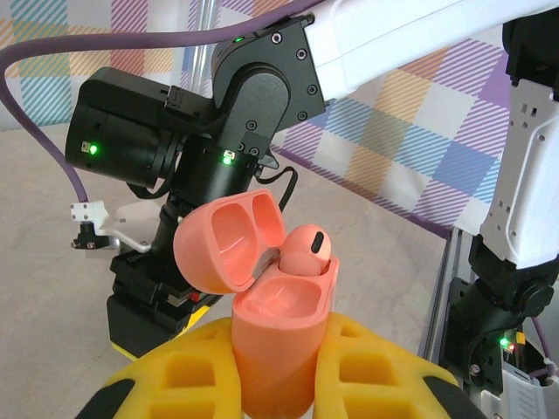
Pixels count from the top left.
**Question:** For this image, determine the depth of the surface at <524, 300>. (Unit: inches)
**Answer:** 15.1 inches

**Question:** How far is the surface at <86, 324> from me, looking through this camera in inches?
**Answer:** 12.7 inches

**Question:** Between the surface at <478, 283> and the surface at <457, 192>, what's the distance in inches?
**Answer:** 12.9 inches

